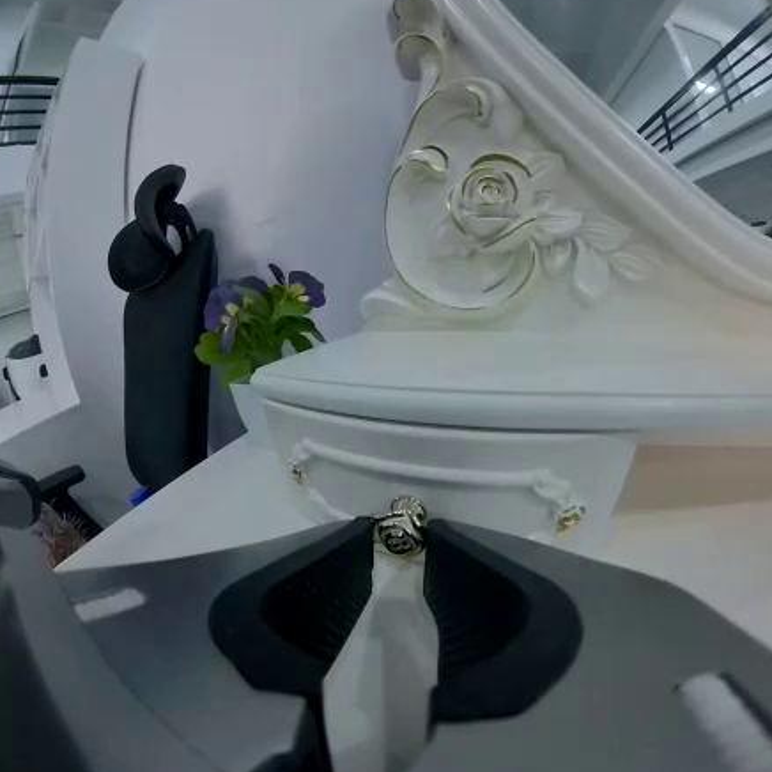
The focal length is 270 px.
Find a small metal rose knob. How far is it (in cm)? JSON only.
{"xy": [399, 532], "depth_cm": 8.6}
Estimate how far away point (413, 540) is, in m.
0.09
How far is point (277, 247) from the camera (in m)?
0.33
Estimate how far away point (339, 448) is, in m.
0.10
